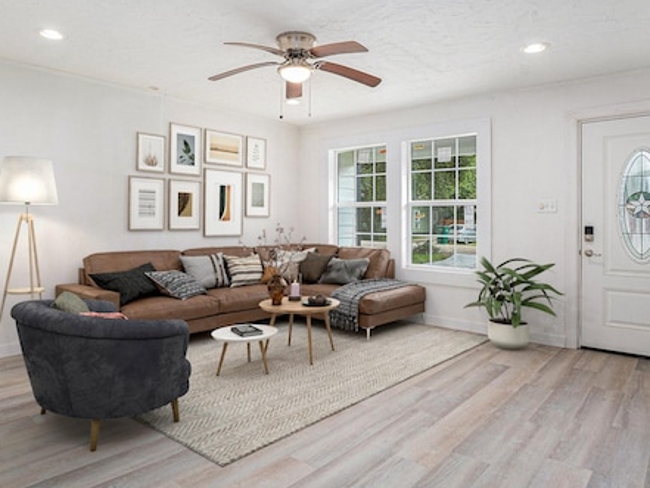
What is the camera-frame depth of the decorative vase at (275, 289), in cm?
414.5
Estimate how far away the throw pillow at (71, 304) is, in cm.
267.8
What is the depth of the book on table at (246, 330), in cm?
353.9
